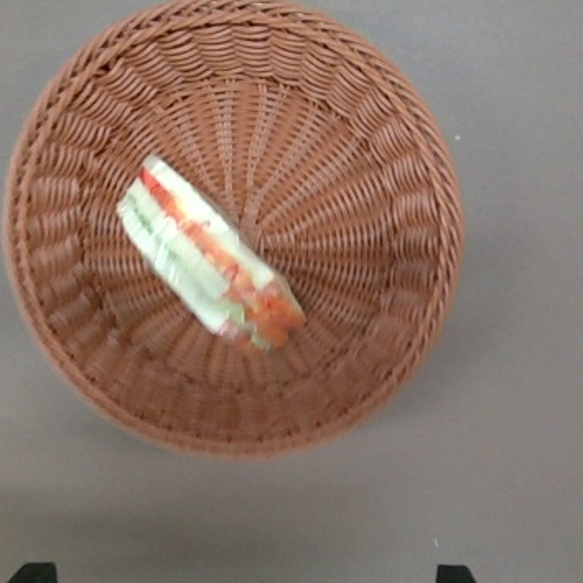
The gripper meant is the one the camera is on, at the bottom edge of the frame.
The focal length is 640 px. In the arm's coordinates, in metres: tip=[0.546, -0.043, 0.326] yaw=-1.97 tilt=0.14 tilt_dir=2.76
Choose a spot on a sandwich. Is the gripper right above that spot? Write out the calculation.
Sandwich: pixel (209, 254)
Going straight down, the gripper lands at: (275, 341)
Offset right in the picture ≈ -0.036 m
Offset up in the picture ≈ 0.053 m
Picture right, in the arm's axes = (cos(yaw), sin(yaw)) = (cos(-1.97), sin(-1.97)) = (-0.389, -0.921)
Picture up, in the arm's axes = (-sin(yaw), cos(yaw)) = (0.921, -0.389)
Move = offset right × picture right + offset up × picture up = -0.036 × (-0.389, -0.921) + 0.053 × (0.921, -0.389) = (0.063, 0.013) m
New position = tip + move = (0.546, -0.043) + (0.063, 0.013) = (0.609, -0.030) m
Length of the move = √(0.063² + 0.013²) = 0.064 m
Lined up (within 0.02 m)? 0.064 ≥ 0.02, so no
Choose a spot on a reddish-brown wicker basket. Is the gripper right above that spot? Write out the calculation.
Reddish-brown wicker basket: pixel (83, 345)
Going straight down, the gripper lands at: (275, 341)
Offset right in the picture ≈ -0.136 m
Offset up in the picture ≈ -0.016 m
Picture right, in the arm's axes = (cos(yaw), sin(yaw)) = (cos(-1.97), sin(-1.97)) = (-0.389, -0.921)
Picture up, in the arm's axes = (-sin(yaw), cos(yaw)) = (0.921, -0.389)
Move = offset right × picture right + offset up × picture up = -0.136 × (-0.389, -0.921) + (-0.016) × (0.921, -0.389) = (0.038, 0.131) m
New position = tip + move = (0.546, -0.043) + (0.038, 0.131) = (0.584, 0.088) m
Length of the move = √(0.038² + 0.131²) = 0.136 m
Lined up (within 0.02 m)? 0.136 ≥ 0.02, so no
